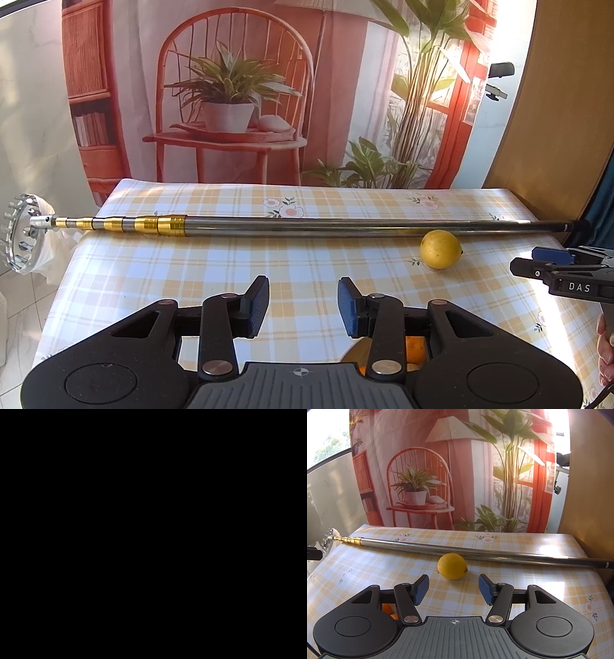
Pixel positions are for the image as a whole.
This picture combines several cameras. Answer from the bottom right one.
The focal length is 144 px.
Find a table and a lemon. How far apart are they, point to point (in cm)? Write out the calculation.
Table: pixel (365, 573), depth: about 33.7 cm
Lemon: pixel (452, 566), depth: about 28.4 cm
Gap across the image: about 24.6 cm
Depth gap = 33.7 - 28.4 = 5.3 cm
Total distance = sqrt(gap across the image^2 + depth gap^2) = sqrt(24.6^2 + 5.3^2) = 25.2 cm
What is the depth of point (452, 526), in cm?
82.4
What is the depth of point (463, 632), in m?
0.05
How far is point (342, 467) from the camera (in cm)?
85.3
